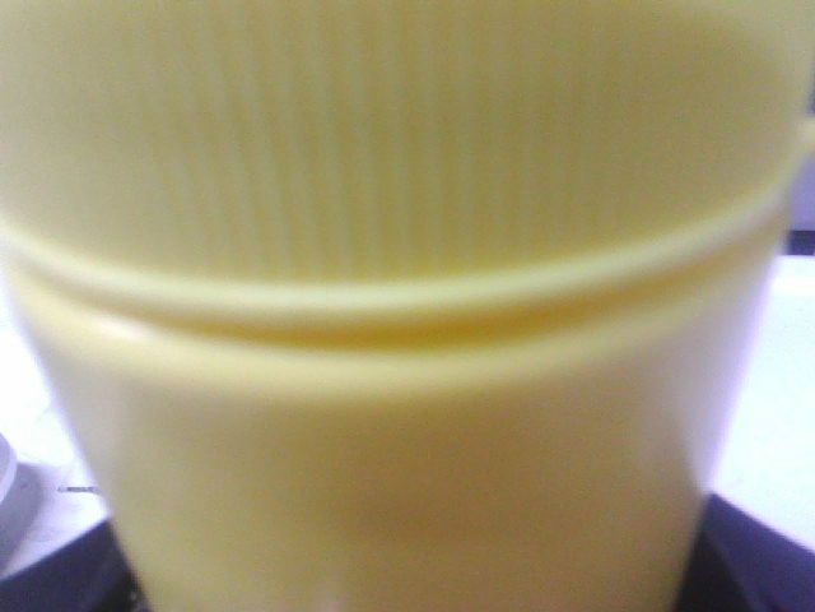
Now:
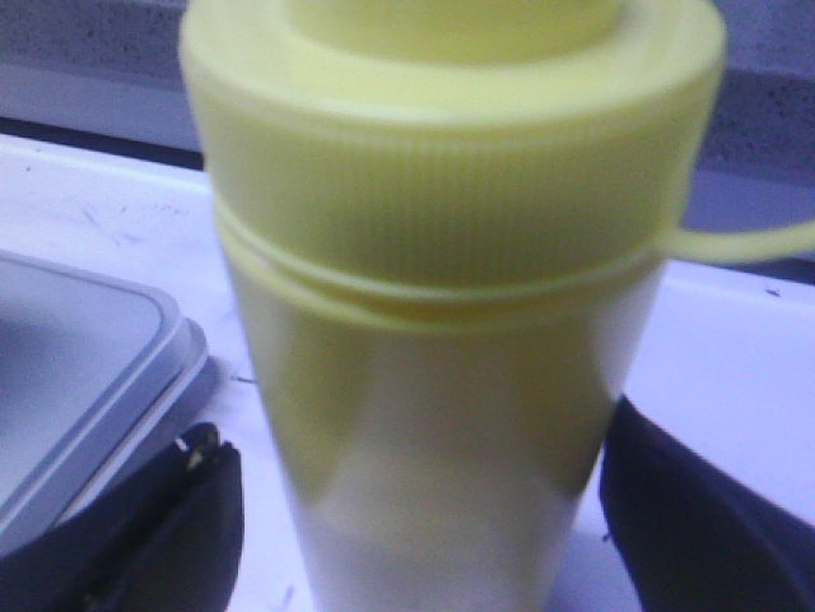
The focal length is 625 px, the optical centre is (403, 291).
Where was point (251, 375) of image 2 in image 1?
[87, 481]
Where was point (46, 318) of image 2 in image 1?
out of view
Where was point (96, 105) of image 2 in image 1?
out of view
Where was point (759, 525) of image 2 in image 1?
on the gripper
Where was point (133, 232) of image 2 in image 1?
out of view
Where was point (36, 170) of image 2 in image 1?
out of view
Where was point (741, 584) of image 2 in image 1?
on the gripper
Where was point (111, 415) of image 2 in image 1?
out of view
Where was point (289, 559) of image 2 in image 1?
out of view
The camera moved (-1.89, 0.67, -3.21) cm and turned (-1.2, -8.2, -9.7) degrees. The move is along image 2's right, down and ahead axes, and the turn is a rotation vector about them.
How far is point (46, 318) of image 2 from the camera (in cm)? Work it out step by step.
In image 1: out of view, so can't triangulate
Depth by eye ~ 21.8 cm
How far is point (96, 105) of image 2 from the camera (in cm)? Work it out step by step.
In image 1: out of view, so can't triangulate
Depth by eye ~ 36.7 cm
